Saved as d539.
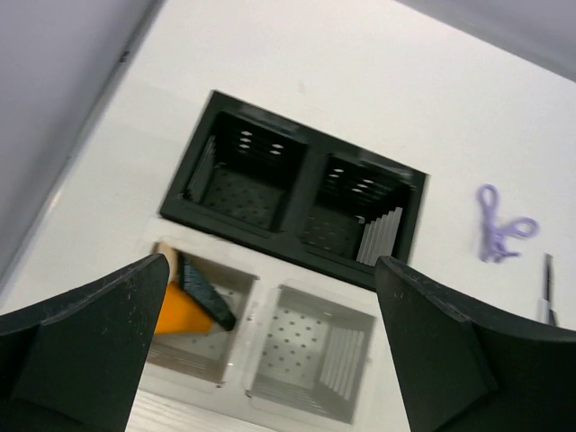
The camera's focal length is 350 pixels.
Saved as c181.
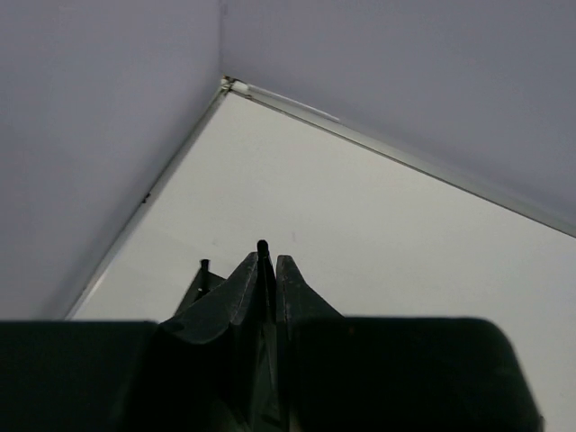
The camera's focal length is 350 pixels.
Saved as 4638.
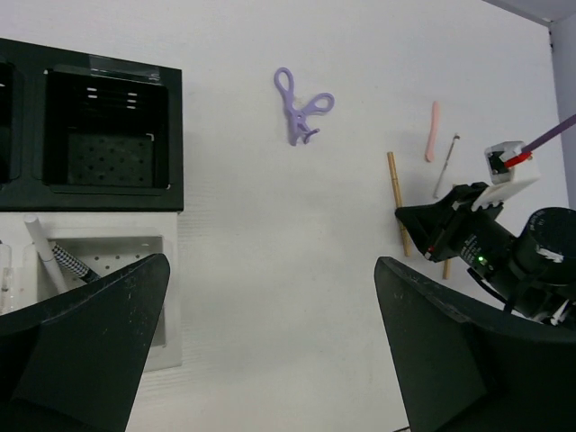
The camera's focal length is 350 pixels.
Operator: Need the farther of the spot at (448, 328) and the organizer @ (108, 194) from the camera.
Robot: The organizer @ (108, 194)
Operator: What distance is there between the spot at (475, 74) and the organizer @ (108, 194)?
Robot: About 637 millimeters
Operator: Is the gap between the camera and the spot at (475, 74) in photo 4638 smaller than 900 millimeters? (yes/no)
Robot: Yes
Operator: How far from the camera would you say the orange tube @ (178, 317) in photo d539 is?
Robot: About 254 millimeters
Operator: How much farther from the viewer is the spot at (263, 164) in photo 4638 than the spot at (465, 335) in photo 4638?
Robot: About 342 millimeters
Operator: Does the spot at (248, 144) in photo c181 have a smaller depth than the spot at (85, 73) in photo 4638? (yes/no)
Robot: No
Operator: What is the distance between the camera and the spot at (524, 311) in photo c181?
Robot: About 478 millimeters
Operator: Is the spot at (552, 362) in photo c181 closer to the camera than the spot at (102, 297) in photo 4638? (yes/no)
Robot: No
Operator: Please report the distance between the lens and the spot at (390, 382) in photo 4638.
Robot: About 466 millimeters
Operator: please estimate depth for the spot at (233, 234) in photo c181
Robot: About 475 millimeters
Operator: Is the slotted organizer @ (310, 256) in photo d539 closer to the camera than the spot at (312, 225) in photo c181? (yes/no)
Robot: Yes
